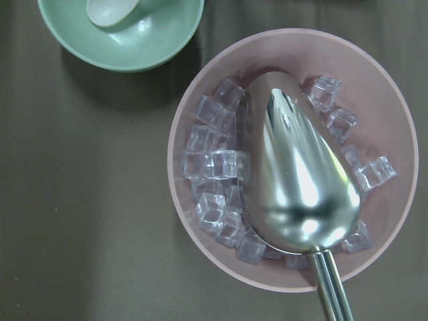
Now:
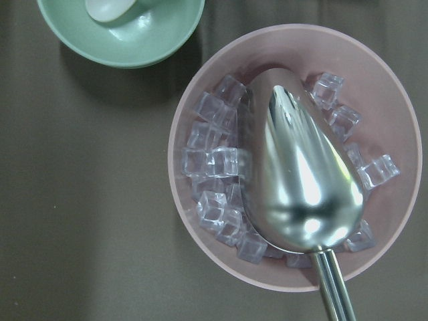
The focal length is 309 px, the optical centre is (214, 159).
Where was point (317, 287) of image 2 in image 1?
[315, 288]
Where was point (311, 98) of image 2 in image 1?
[309, 101]
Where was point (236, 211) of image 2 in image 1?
[235, 213]
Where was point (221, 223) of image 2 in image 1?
[220, 224]
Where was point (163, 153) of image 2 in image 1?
[163, 155]
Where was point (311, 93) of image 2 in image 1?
[309, 96]
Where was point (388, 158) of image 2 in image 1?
[385, 160]
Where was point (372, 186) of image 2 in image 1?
[369, 187]
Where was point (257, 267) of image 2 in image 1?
[256, 268]
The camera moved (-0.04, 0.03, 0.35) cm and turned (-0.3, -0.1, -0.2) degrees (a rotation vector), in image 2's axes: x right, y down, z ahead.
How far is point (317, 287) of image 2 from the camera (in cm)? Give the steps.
In image 1: (315, 288)
Lens distortion: small
Without the rotation = (315, 288) rotated by (0.3, 0.1, 0.2) degrees = (315, 287)
Disparity in x = 315 − 317 = -2 px, too small to triangulate
Depth ≈ 23.2 cm
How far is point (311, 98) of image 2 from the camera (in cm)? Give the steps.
In image 1: (309, 101)
Lens distortion: small
Without the rotation = (309, 101) rotated by (0.3, 0.1, 0.2) degrees = (310, 100)
Disparity in y = 100 − 98 = 2 px, too small to triangulate
Depth ≈ 27.3 cm
